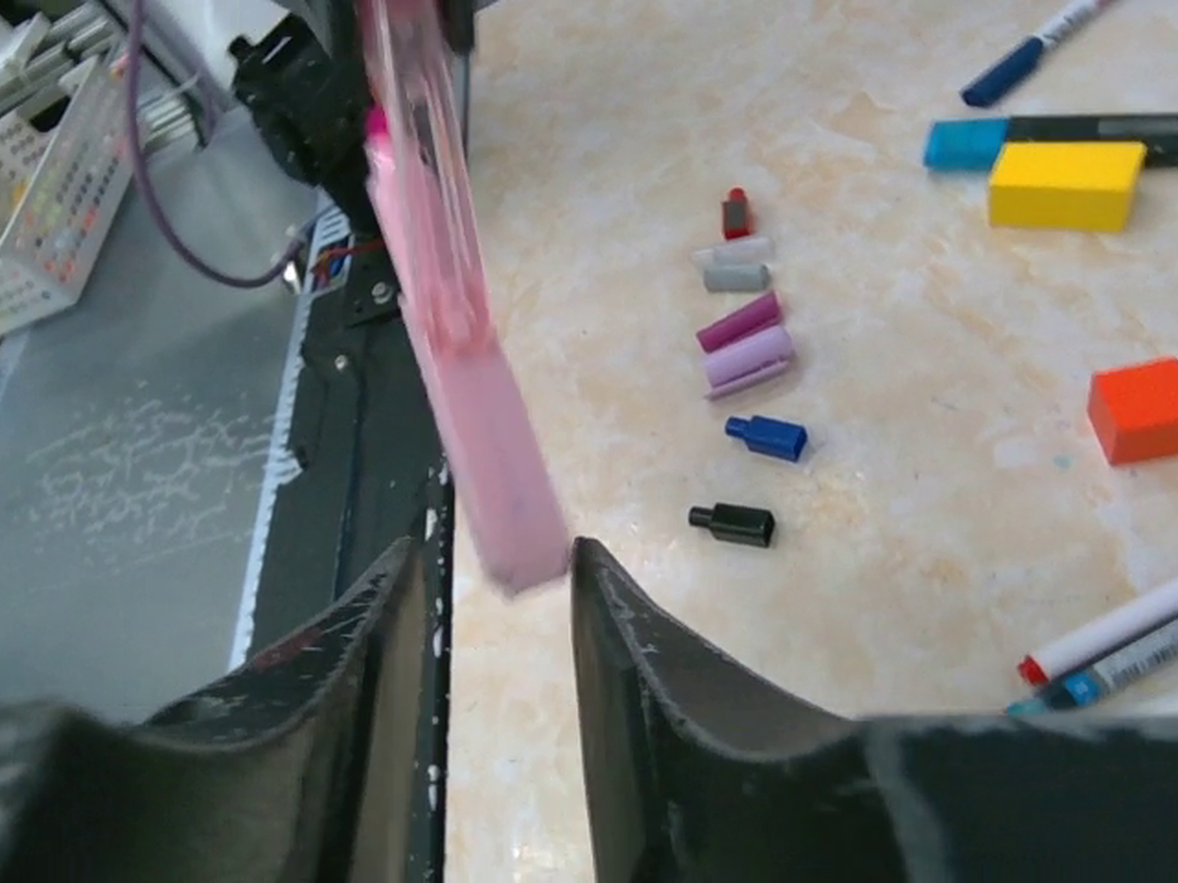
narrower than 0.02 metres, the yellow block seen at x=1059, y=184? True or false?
false
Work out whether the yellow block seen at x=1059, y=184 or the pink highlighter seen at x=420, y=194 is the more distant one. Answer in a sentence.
The yellow block is farther.
